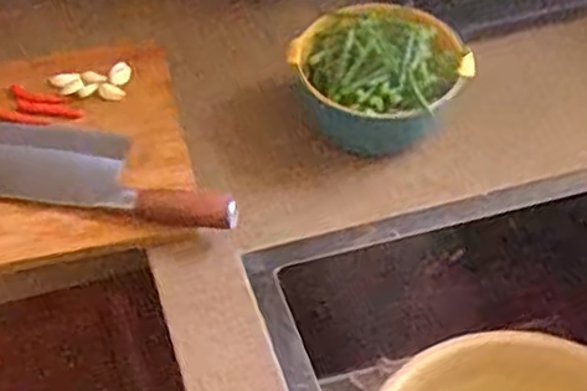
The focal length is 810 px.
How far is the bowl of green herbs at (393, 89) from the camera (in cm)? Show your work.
Edges: (288, 63), (476, 64)
Actual span ~ 18.1 cm
Apparent span = sqrt((476 - 288)**2 + (64 - 63)**2) = 188 px
Distance = focal length * actual span / apparent span = 810 * 18.1 / 188 = 78.0 cm
